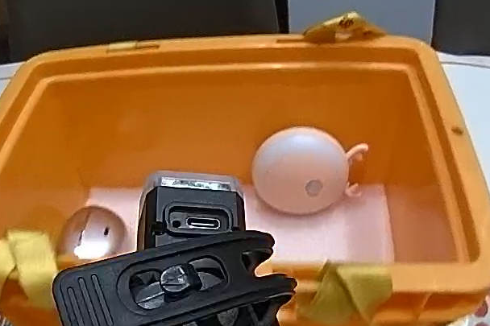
Horizontal move in the image needed to bring the pink round toy to the small rose-gold oval case at <91, 232>: left.
The small rose-gold oval case at <91, 232> is placed, relative to the orange crate at <465, 166>, to the left in this shot.
Toward the small rose-gold oval case at <91, 232>, the orange crate at <465, 166> must move in the image in this vertical direction: down.
